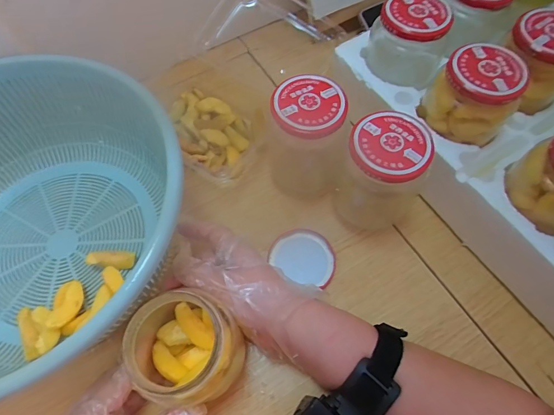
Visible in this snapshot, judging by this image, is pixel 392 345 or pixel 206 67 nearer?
pixel 392 345

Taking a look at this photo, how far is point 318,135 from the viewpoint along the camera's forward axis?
32.4 cm

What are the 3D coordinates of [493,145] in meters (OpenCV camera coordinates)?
(0.233, -0.067, 0.386)

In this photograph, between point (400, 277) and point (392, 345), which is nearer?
point (392, 345)

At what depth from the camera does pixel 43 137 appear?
0.429 metres

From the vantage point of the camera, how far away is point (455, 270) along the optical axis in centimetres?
38.3

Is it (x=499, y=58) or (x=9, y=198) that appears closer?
(x=499, y=58)

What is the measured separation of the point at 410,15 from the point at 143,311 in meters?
0.380

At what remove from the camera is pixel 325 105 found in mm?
333

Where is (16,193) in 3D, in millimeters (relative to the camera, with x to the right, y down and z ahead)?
(-312, -17, 430)

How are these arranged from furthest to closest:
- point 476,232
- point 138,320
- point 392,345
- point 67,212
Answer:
1. point 67,212
2. point 476,232
3. point 392,345
4. point 138,320

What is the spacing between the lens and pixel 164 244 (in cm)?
27.6

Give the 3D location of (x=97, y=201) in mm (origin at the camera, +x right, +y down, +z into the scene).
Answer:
(-211, -8, 424)

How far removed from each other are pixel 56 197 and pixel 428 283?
0.434 m

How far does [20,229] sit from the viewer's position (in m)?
0.408

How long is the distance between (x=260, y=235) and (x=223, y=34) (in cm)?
29.4

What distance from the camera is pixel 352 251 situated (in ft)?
1.291

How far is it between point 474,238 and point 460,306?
7.3 cm

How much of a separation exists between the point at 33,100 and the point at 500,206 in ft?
1.618

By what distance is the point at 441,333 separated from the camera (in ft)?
1.178

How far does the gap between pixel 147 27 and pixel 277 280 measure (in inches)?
14.52

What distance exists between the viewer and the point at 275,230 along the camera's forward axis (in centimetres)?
40.4

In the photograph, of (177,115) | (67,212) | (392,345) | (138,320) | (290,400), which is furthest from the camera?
(177,115)
